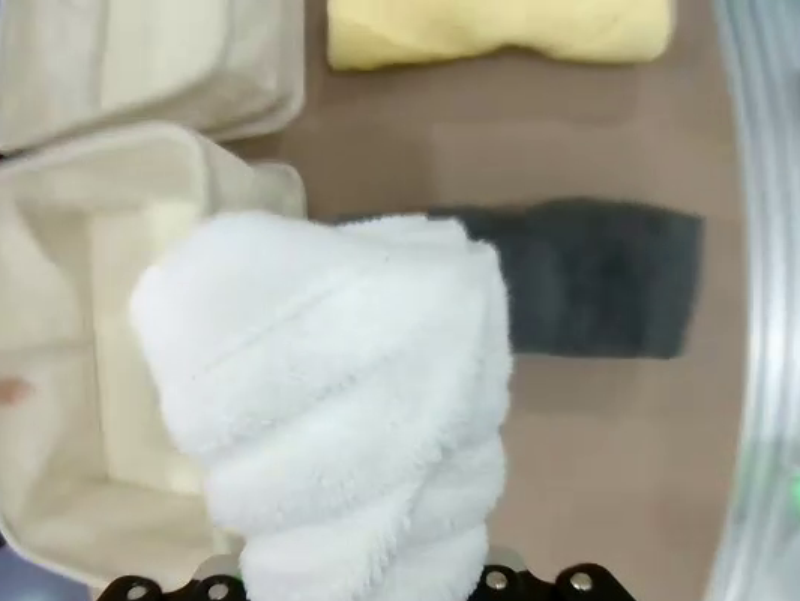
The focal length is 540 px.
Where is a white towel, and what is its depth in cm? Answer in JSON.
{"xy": [329, 362], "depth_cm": 8.9}
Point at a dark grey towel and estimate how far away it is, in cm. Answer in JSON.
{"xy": [599, 272], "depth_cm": 26.7}
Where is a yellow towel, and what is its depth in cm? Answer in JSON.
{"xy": [372, 32], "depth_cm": 29.4}
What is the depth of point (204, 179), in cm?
26.1
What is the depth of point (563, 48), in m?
0.27
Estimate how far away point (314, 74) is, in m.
0.37
